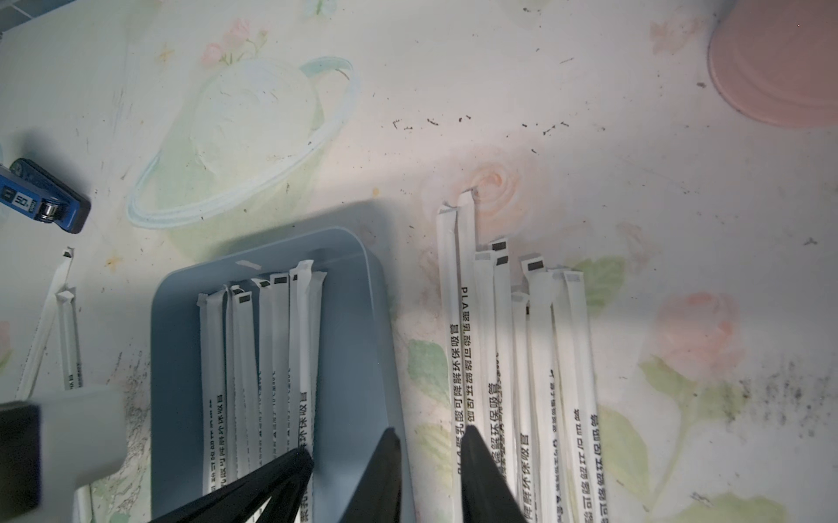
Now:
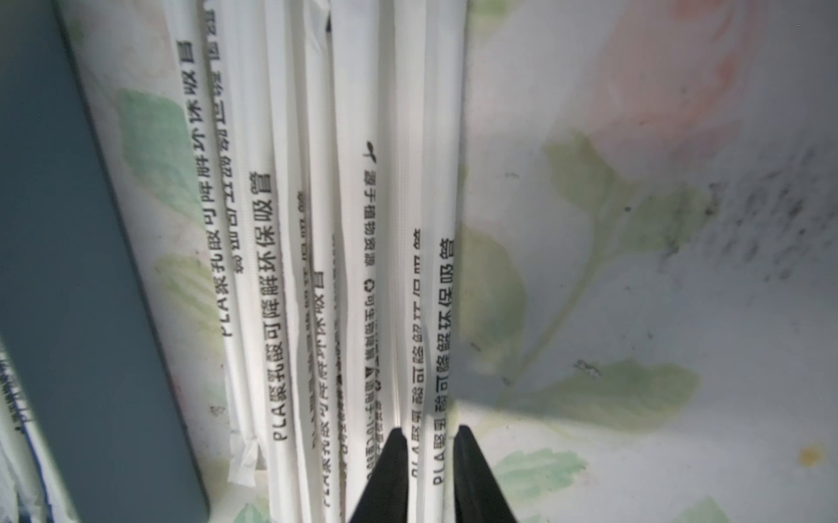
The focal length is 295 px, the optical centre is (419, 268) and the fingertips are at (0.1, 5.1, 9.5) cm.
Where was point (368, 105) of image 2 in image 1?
[549, 351]
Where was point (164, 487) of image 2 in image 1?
out of view
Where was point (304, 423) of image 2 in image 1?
out of view
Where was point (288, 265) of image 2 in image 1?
[509, 431]
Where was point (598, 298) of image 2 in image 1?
[694, 449]
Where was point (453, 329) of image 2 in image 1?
[605, 470]
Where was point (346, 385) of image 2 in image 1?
[542, 509]
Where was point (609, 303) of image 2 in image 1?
[702, 452]
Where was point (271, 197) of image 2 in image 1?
[498, 394]
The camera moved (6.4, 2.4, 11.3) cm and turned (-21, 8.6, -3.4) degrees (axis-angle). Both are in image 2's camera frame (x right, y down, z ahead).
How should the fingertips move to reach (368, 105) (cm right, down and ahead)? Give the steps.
Match in image 1: (549, 351)
Lens distortion: small, but non-square pixels can throw off triangulation
Depth ≈ 8.6 cm
Right of the camera ≈ -1.5 cm
Down from the camera ≈ -4.5 cm
Offset = (right, down, depth) - fingertips = (-1.5, -4.5, 8.6) - (0.1, 5.1, 9.5) = (-1.6, -9.6, -0.9) cm
Between the fingers? no
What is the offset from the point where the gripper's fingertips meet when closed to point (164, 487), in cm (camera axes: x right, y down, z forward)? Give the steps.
Match in image 1: out of view, so can't triangulate
Depth ≈ 12.1 cm
Right of the camera ≈ -10.6 cm
Down from the camera ≈ 8.4 cm
Offset = (right, down, depth) - fingertips = (-10.6, 8.4, 12.1) - (0.1, 5.1, 9.5) = (-10.7, 3.3, 2.6) cm
Between the fingers? no
